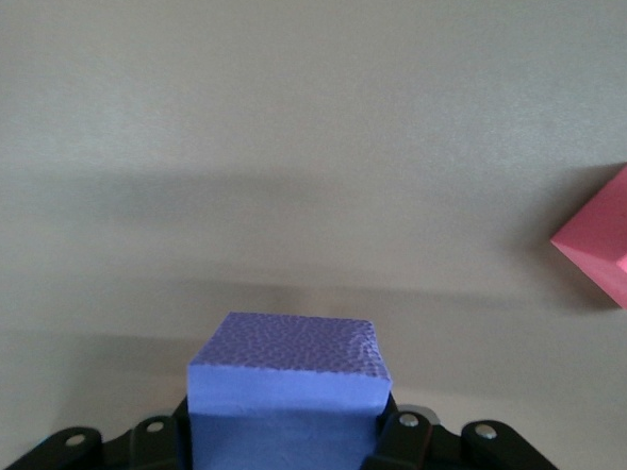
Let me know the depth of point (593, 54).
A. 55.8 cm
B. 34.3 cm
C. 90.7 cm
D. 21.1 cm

D

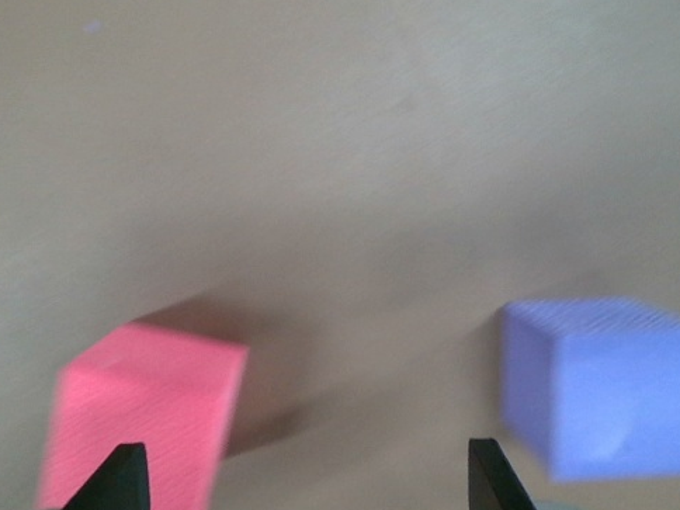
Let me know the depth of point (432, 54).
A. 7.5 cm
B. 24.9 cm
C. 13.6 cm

B

